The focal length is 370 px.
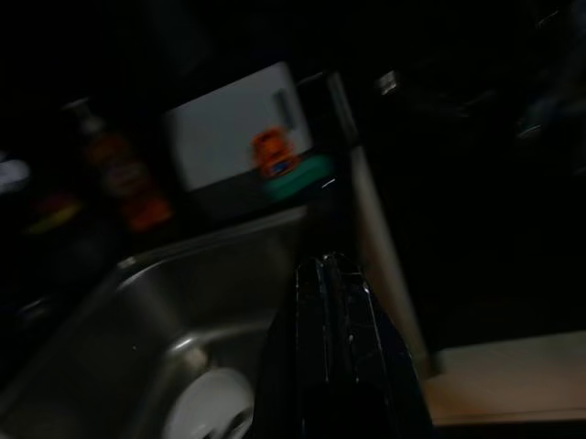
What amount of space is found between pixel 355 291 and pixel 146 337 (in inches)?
24.78

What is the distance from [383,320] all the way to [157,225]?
71.7 cm

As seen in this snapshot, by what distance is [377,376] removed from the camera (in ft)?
0.221

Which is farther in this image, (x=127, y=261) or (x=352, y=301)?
(x=127, y=261)

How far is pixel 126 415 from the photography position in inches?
21.32

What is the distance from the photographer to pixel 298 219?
0.540m

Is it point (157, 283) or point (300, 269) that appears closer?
point (300, 269)

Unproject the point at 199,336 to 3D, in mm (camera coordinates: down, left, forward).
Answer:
(208, 175, 671)

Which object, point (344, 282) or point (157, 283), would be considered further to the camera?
point (157, 283)

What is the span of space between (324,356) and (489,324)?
98.2cm

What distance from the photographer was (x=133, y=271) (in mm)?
626

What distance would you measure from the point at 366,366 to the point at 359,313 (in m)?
0.012

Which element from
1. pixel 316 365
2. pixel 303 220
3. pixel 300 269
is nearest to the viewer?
pixel 316 365

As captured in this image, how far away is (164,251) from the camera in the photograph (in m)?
0.632

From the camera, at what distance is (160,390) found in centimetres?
59.5

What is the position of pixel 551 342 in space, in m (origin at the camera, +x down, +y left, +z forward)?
(0.287, -0.595, 0.878)

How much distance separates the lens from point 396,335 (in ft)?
0.240

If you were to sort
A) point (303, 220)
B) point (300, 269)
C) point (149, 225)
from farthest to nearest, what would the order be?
point (149, 225), point (303, 220), point (300, 269)

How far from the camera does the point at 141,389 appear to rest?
0.582m

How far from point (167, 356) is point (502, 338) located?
774mm

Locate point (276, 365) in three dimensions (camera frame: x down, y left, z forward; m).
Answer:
(0.028, 0.004, 0.072)

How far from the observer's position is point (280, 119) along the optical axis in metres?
0.764
